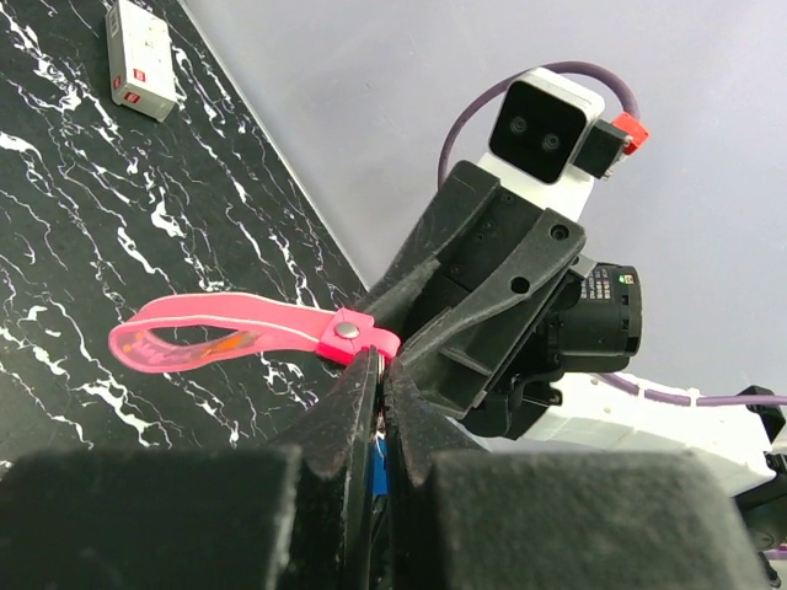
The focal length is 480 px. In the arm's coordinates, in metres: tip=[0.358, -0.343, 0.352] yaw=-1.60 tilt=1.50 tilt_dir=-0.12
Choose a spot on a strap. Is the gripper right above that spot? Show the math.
Strap: at (263, 325)
Where the gripper would land: left of the image
Gap right in the image ≈ -0.023 m (measured parallel to the ground, though from here the point appears right of the landing spot)
Gap up in the image ≈ 0.011 m
Image right, in the arm's axes = (cos(yaw), sin(yaw)) = (cos(-1.60), sin(-1.60)) = (-0.029, -1.000)
Image up, in the arm's axes = (-sin(yaw), cos(yaw)) = (1.000, -0.029)
Move = gap right × image right + gap up × image up = -0.023 × (-0.029, -1.000) + 0.011 × (1.000, -0.029) = (0.012, 0.023) m
Target = tip + move = (0.358, -0.343) + (0.012, 0.023) = (0.370, -0.320) m
Distance to move = √(0.012² + 0.023²) = 0.026 m
Lined up (within 0.02 m)? 0.026 ≥ 0.02, so no
